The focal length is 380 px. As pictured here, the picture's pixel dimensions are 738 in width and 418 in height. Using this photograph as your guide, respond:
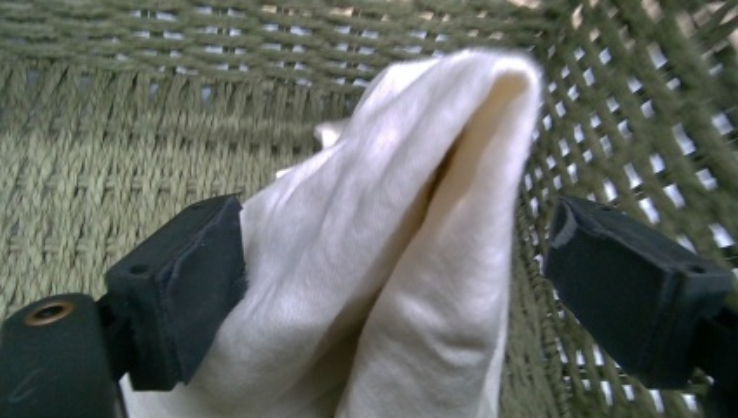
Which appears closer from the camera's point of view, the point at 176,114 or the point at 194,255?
the point at 194,255

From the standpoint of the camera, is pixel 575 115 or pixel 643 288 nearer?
pixel 643 288

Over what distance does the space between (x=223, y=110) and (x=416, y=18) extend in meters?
0.097

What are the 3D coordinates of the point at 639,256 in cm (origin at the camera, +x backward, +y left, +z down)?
(-6.5, -4.7, 0.8)

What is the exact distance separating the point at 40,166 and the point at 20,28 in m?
0.057

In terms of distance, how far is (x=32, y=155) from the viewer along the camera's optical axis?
15.3cm

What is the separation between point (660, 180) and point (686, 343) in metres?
0.066

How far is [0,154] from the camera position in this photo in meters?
0.152

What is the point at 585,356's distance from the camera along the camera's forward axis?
0.145 metres

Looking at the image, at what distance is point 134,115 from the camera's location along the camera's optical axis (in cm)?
17.0

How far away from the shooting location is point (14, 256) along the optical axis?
13.8 centimetres

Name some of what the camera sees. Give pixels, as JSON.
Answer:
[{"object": "white cloth", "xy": [392, 235]}]

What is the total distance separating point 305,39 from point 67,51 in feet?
0.345

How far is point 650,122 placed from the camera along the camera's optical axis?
0.113 metres

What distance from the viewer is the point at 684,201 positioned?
0.338ft

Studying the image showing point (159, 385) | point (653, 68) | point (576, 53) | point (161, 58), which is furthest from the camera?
point (161, 58)

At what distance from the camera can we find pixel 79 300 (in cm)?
6.1

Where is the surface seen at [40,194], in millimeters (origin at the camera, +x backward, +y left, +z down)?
(-147, 129, -6)
